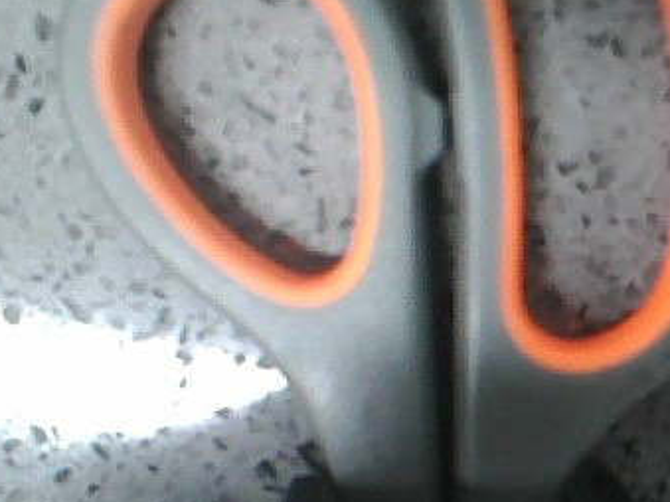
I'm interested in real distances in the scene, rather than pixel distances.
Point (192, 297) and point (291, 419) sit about 2.0 cm from each other.
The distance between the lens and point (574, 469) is 11.1 cm.
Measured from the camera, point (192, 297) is 12.6 cm away.
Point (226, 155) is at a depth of 12.3 cm.
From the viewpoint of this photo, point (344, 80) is 12.0 cm away.
